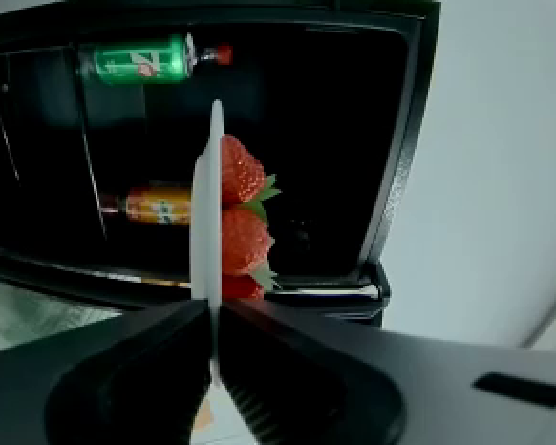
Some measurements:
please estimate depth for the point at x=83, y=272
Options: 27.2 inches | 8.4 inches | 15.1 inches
15.1 inches
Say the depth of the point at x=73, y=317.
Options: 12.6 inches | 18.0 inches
18.0 inches
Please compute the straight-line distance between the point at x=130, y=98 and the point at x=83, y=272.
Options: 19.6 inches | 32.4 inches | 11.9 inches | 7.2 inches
11.9 inches
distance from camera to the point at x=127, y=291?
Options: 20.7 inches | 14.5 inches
14.5 inches
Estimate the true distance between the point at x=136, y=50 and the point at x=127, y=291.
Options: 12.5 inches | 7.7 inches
12.5 inches
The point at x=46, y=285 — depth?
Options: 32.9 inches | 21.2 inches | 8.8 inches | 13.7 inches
13.7 inches
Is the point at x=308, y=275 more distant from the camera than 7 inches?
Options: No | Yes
Yes
